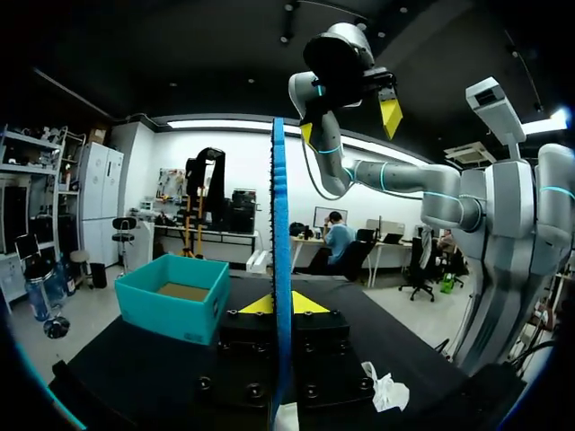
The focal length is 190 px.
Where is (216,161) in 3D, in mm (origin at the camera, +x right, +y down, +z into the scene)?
(-905, -775, 2289)

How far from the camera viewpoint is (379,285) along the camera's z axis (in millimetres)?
2904

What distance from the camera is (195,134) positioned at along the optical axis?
3.033 meters

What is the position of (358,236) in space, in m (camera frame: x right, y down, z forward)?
(0.869, 0.195, 2.147)

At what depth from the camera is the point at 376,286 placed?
2.860m

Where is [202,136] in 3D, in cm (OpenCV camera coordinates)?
(-155.6, -155.4, 305.2)

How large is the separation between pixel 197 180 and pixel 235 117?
1337 millimetres

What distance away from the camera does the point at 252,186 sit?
10.372 ft

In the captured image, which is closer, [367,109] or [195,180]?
[195,180]

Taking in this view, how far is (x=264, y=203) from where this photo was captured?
319.5 cm

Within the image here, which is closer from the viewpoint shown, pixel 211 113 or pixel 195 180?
pixel 195 180

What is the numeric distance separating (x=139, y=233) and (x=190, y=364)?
104.67 inches

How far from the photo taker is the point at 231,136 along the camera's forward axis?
3.112 metres

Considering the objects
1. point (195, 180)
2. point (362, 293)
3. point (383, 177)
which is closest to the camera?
point (383, 177)

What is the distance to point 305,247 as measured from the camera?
3.247 meters

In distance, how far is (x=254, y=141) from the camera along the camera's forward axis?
10.369ft

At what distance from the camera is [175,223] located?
276.8 cm

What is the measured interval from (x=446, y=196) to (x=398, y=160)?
386.6cm

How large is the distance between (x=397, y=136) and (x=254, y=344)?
4.152 m

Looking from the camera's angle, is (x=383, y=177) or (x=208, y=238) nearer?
(x=383, y=177)

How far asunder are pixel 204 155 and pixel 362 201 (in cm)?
281.0

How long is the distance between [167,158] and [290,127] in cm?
236.7

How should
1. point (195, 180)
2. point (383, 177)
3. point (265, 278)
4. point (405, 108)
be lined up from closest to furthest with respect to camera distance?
1. point (383, 177)
2. point (265, 278)
3. point (195, 180)
4. point (405, 108)
